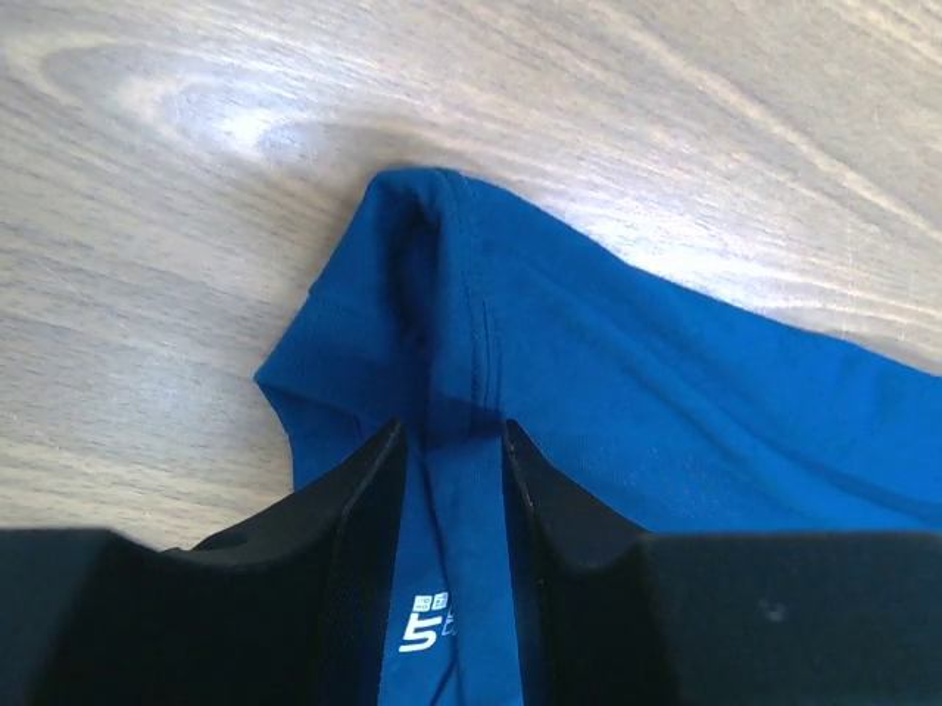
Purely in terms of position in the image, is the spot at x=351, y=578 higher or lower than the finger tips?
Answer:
lower
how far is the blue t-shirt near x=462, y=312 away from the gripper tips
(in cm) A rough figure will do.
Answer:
3
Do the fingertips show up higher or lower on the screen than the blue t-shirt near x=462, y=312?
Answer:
lower
